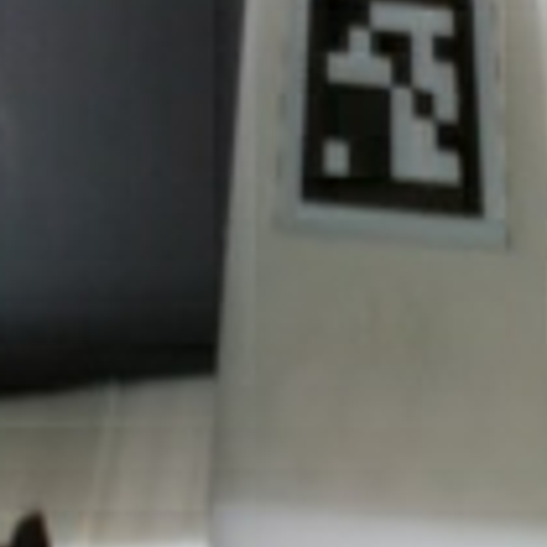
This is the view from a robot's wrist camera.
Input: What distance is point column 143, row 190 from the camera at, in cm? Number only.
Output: 18.8
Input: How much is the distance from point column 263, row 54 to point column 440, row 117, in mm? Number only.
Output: 20
